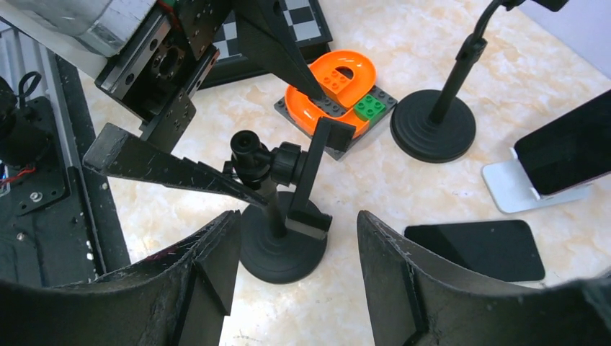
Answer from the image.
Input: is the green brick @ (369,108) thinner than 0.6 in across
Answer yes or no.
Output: No
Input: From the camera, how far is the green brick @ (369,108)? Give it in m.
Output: 0.417 m
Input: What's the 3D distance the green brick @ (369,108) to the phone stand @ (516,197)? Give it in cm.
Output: 21.1 cm
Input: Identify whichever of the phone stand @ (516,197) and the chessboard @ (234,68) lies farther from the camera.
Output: The chessboard
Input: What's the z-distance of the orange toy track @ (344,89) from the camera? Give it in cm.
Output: 43.9 cm
